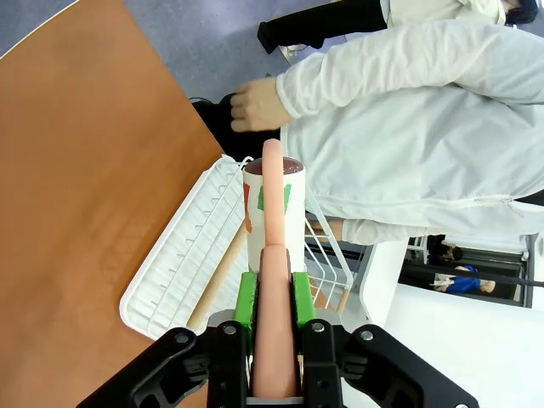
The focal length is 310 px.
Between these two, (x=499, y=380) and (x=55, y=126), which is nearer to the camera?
(x=55, y=126)

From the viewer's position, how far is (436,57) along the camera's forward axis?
0.380 m

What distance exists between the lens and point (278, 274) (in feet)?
0.450

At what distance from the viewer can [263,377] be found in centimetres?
9.4

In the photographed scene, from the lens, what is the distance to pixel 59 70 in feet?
0.912

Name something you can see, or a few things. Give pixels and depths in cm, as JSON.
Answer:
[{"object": "lint roller", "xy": [274, 212], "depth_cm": 16.7}]

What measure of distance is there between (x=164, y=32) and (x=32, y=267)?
124.4 cm

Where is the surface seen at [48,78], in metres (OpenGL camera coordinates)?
(-0.258, 0.151, -0.269)

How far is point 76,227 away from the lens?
32.2cm

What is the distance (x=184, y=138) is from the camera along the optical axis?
44.9 cm

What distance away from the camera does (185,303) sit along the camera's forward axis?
47.2 centimetres

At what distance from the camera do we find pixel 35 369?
0.265 metres

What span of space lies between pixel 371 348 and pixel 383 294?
56.12 inches

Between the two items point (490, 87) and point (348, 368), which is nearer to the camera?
point (348, 368)

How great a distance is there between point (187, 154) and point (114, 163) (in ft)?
0.405

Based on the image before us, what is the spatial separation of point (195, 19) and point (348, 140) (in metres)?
1.200

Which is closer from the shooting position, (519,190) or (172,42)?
(519,190)

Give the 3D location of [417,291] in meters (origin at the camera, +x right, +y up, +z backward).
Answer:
(0.843, -0.478, -1.594)
